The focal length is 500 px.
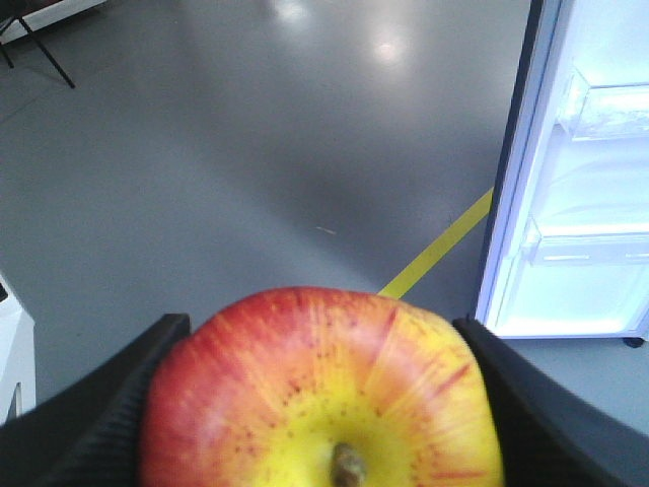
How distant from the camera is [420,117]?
1980 millimetres

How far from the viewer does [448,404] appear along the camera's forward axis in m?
0.088

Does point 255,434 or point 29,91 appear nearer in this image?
point 255,434

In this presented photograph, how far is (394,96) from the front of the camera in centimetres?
209.7

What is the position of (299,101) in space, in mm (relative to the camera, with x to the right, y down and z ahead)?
(-106, -534, 2146)

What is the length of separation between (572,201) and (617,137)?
205 mm

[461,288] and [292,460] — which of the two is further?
[461,288]

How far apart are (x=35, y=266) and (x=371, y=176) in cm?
113.6

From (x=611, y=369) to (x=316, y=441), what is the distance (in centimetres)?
132.5

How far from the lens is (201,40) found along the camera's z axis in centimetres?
266.8

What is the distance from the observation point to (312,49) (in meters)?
2.478

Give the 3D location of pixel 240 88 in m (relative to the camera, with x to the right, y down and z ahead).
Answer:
(-0.377, -0.624, 2.270)

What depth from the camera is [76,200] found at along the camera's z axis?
1.821 m

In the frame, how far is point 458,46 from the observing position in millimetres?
2349

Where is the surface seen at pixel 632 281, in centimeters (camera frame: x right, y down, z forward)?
(63.3, 11.3, 103.9)

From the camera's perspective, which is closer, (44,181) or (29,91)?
(44,181)

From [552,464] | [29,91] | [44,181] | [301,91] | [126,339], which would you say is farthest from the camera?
[29,91]

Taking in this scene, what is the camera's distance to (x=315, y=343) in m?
0.090

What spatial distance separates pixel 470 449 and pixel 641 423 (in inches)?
49.96

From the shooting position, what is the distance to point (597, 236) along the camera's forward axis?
902 millimetres

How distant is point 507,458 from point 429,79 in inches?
87.65

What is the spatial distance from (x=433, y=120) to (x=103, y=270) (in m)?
1.298

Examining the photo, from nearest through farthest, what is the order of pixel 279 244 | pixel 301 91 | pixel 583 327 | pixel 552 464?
pixel 552 464 < pixel 583 327 < pixel 279 244 < pixel 301 91
